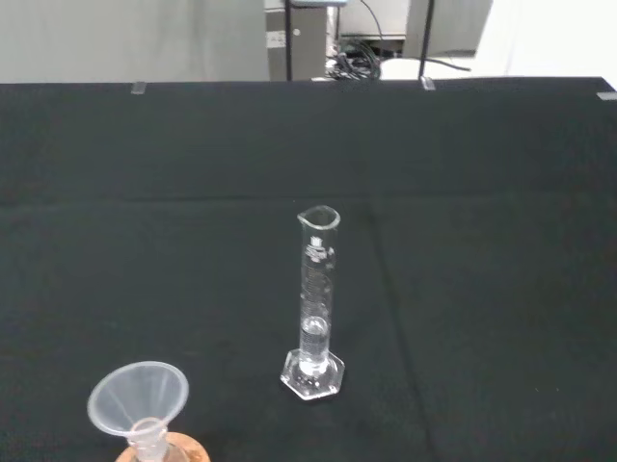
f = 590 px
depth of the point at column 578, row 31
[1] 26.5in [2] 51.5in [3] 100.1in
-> [2]
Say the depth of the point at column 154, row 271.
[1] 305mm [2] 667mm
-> [2]
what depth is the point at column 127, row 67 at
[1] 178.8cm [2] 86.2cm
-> [1]
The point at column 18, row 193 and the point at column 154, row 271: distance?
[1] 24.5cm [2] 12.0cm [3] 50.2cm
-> [1]
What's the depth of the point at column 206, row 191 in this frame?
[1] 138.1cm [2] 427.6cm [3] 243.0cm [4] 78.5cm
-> [4]
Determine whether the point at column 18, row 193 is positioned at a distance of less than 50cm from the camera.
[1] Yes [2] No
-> [2]
